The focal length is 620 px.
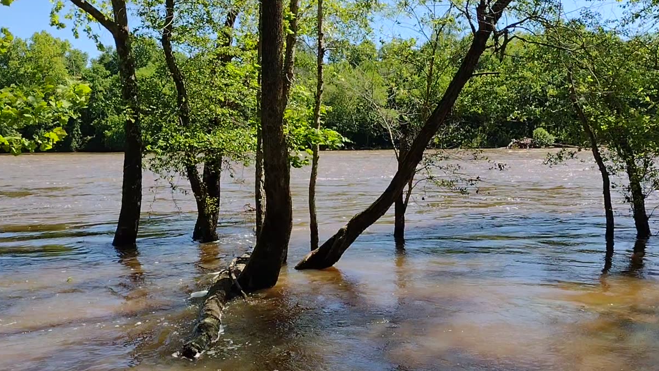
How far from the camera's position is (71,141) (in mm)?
71276

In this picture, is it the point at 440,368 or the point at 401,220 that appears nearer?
the point at 440,368

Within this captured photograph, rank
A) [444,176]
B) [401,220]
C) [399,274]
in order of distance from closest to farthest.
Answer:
[399,274], [401,220], [444,176]

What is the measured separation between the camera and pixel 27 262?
13.5m

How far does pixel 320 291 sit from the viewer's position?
1047cm

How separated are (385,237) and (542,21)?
872 centimetres

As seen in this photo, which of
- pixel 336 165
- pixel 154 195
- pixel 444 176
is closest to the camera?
pixel 154 195

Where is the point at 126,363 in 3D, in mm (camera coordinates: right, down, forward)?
(-2224, 1952, 6848)

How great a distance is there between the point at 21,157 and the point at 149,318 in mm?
56088

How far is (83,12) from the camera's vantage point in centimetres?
1392

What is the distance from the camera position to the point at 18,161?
5157 cm

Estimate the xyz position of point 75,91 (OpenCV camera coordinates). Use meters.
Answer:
(-2.21, -0.82, 5.41)

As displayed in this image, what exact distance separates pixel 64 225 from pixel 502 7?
15.5 metres

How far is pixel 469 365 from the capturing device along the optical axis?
6.83 m

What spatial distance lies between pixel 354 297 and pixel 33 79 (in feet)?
19.9

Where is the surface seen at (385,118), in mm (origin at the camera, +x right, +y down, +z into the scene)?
(1323, -1582, 14673)

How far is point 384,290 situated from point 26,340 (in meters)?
5.52

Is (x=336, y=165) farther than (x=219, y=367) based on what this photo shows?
Yes

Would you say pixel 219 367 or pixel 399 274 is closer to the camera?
pixel 219 367

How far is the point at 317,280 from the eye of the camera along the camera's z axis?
37.0 feet

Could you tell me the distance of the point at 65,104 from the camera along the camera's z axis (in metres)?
5.26

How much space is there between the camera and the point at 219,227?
18536mm

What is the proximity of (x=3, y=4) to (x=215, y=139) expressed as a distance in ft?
24.3
